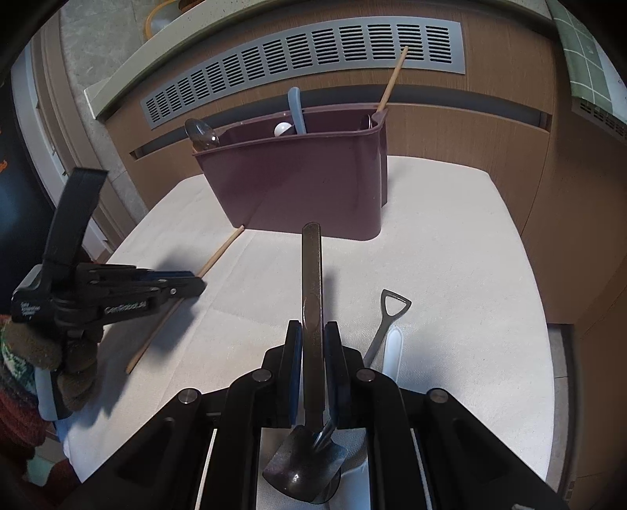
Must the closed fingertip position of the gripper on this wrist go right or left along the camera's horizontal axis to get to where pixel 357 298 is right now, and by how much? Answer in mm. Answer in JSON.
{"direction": "right", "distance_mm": 34}

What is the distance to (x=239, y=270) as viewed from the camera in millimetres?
228

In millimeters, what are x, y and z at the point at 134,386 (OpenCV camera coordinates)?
(-163, 110, 157)

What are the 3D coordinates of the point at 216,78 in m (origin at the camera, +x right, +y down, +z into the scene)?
(-0.158, -0.311, 0.287)

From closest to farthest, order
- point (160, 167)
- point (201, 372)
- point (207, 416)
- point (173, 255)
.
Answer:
point (207, 416) → point (201, 372) → point (173, 255) → point (160, 167)

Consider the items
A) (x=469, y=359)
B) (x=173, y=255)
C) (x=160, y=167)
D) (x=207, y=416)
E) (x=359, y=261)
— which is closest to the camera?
(x=207, y=416)

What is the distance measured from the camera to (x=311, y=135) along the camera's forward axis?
15.4 centimetres

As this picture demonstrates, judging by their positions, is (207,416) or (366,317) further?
(366,317)

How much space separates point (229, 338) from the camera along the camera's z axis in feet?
0.586

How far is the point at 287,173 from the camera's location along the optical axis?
0.191m

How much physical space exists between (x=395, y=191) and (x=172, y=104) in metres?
0.442

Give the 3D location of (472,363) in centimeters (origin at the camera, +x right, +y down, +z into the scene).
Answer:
(10.7, 6.5, 12.5)

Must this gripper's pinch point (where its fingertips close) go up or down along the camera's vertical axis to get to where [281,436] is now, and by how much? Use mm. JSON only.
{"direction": "down", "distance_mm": 69}

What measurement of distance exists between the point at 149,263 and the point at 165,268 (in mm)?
45

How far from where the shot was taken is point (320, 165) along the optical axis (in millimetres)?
174

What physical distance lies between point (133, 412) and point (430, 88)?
1.616 feet

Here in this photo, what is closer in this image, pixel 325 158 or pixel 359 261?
pixel 325 158

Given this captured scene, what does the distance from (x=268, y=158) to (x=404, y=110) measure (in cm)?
22.2

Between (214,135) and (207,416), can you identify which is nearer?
(207,416)

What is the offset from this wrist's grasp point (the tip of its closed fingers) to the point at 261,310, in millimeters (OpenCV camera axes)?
(-42, -1, 62)

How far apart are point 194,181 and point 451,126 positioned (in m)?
0.473

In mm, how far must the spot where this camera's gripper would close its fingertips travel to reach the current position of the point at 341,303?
57

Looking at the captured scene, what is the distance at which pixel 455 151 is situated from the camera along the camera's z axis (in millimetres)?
278

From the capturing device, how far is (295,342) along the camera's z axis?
0.103 metres

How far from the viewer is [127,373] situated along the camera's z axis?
167 mm

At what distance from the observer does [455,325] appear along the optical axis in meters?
0.147

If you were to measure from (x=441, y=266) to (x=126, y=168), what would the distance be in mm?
771
